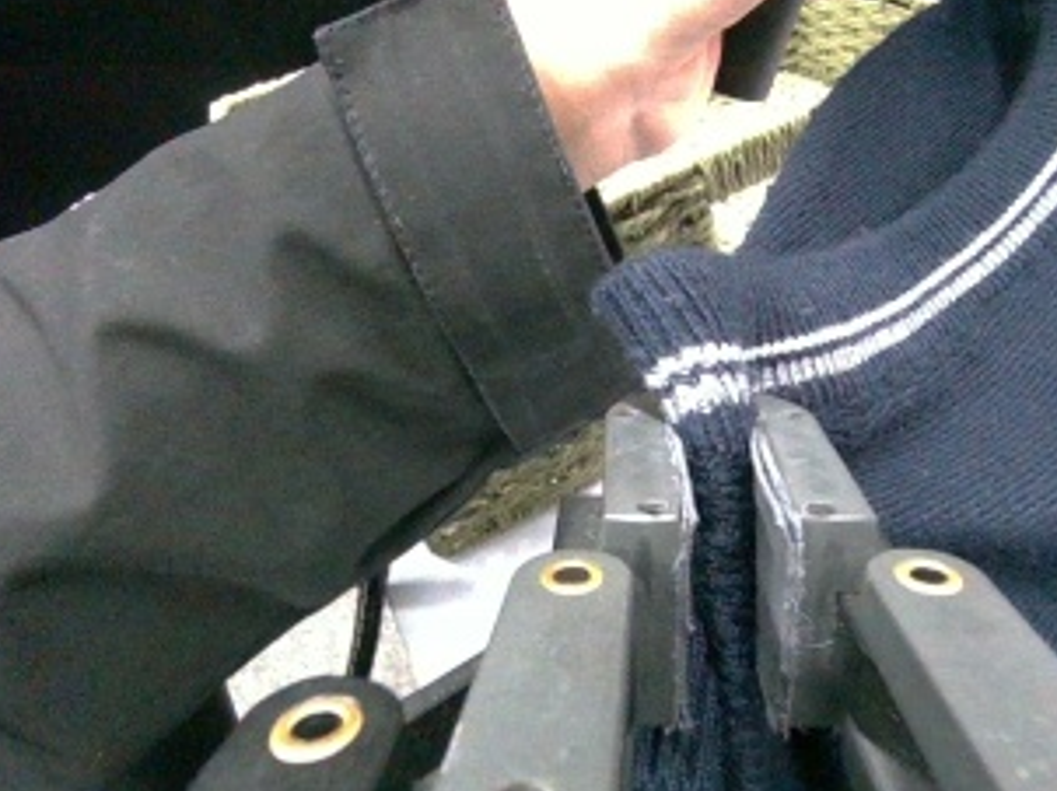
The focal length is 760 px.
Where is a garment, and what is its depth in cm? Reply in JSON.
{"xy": [225, 372], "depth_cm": 15.2}
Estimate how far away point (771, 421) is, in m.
0.101
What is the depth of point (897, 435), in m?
0.138
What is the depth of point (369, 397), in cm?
16.6
